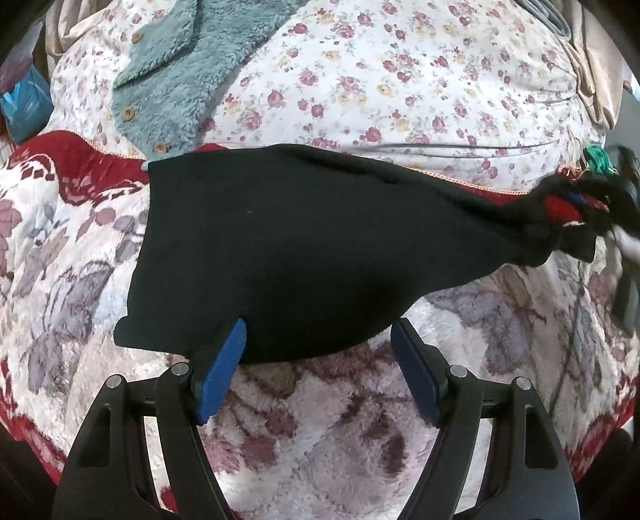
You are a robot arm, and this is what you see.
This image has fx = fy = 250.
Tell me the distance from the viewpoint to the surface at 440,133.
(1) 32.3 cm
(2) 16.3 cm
(1)
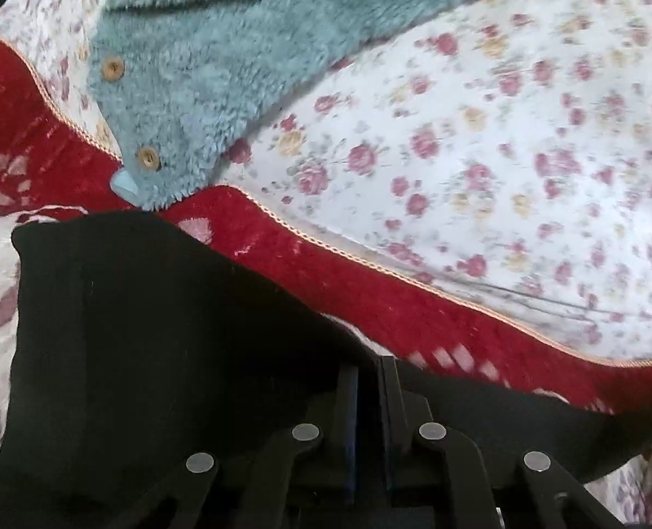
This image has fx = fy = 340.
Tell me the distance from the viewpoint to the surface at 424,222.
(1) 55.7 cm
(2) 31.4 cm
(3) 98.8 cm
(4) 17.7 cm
(2)
